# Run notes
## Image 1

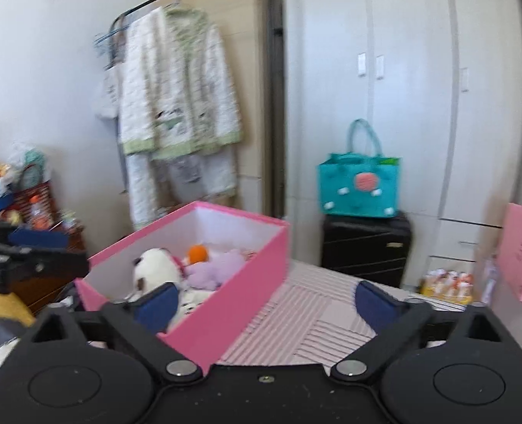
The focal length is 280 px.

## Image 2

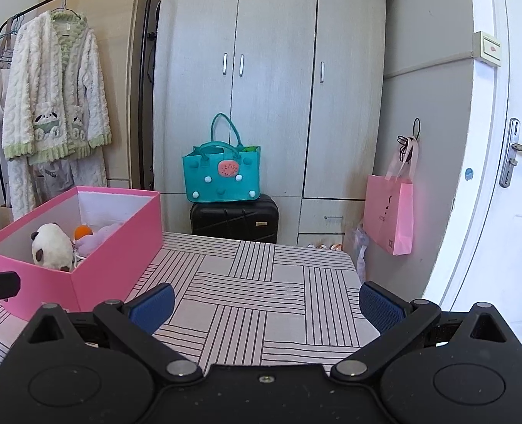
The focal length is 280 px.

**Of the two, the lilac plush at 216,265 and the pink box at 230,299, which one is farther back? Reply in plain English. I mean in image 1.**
The lilac plush is more distant.

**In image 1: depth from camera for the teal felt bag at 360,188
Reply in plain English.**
Somewhere near 96.3 centimeters.

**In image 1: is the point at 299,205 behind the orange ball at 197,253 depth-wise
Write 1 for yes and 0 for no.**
1

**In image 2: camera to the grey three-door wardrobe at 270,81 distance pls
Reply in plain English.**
I'd estimate 114.9 centimeters.

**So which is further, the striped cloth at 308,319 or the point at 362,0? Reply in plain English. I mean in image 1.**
That would be the point at 362,0.

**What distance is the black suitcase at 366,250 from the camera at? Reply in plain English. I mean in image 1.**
99.7 centimeters, roughly.

